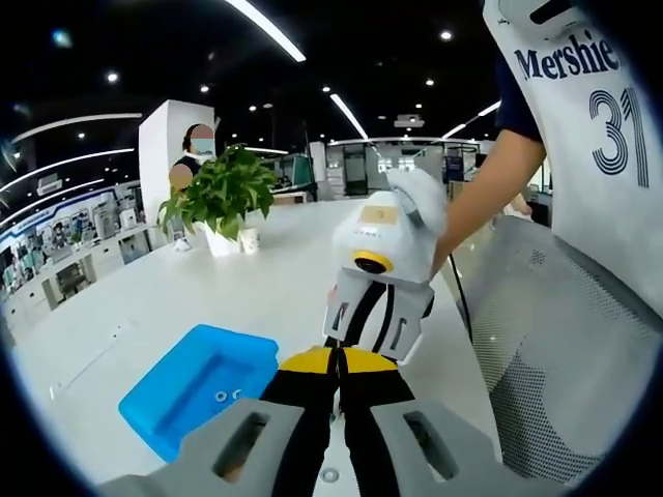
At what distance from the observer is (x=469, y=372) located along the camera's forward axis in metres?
0.19

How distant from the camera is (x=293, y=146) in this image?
1.72 meters

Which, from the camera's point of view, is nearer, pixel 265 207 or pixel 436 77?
pixel 265 207

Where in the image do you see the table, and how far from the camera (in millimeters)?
[259,300], 385 millimeters

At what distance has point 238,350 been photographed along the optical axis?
221 mm

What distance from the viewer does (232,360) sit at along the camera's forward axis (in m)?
0.23

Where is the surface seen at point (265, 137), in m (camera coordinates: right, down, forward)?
(-1.594, -2.570, 4.324)

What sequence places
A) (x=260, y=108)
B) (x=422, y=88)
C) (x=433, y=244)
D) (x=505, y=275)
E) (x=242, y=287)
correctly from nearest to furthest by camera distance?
(x=433, y=244)
(x=505, y=275)
(x=242, y=287)
(x=422, y=88)
(x=260, y=108)

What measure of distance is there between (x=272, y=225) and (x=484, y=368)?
1.03 metres

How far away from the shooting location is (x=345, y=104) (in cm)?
384.4

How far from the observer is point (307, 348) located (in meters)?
0.26

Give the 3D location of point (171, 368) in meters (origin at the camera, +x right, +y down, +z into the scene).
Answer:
(-0.186, 0.133, 0.167)

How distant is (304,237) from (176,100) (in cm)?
348.1

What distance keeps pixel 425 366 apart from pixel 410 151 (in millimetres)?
5681

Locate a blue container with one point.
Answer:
[165, 410]

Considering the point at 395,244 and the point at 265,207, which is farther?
the point at 265,207

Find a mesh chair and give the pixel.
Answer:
(558, 353)

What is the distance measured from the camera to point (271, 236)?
2.767ft

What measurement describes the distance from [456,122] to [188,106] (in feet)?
19.21

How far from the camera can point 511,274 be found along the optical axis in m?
0.23
